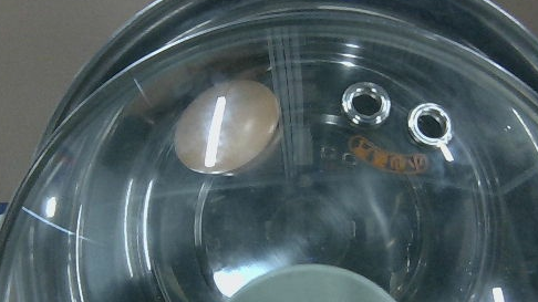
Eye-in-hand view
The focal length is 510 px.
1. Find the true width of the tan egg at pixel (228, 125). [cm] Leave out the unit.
5.5
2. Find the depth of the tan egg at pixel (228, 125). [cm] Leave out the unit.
25.1
